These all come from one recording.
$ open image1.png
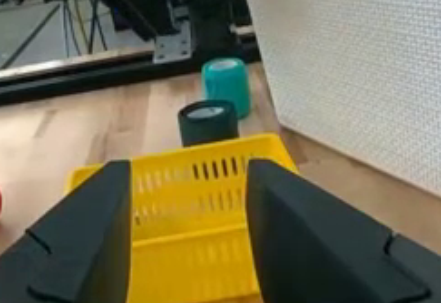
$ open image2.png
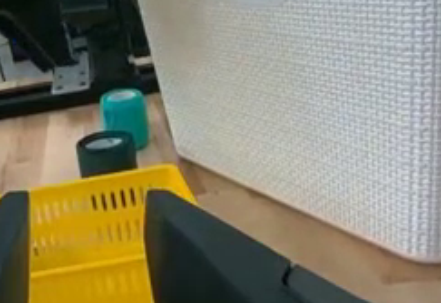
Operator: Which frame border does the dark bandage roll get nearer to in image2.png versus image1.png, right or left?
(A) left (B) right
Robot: (A) left
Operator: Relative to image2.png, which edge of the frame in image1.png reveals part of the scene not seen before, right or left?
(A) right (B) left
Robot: (B) left
